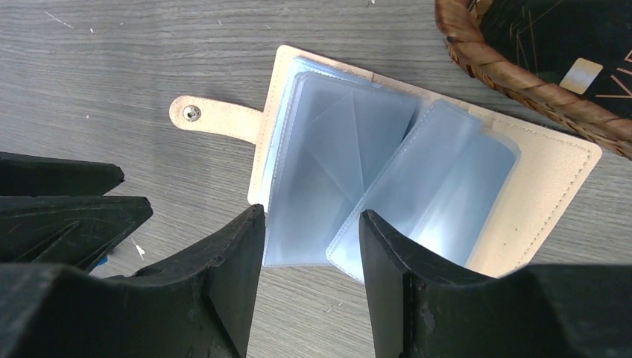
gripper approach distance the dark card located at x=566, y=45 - 1.3 inches.
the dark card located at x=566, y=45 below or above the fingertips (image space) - Above.
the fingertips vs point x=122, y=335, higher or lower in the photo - Higher.
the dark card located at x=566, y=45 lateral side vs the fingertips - Right.
